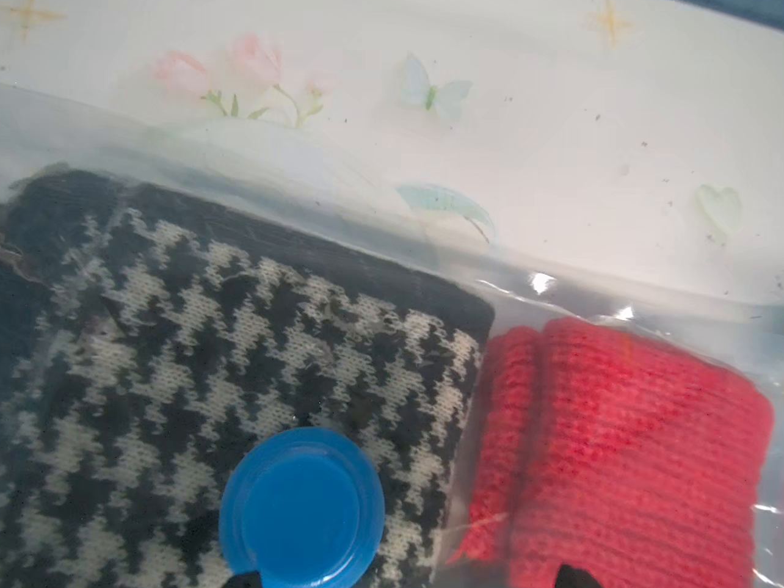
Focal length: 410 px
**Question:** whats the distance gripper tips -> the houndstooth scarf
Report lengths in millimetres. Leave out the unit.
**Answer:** 108

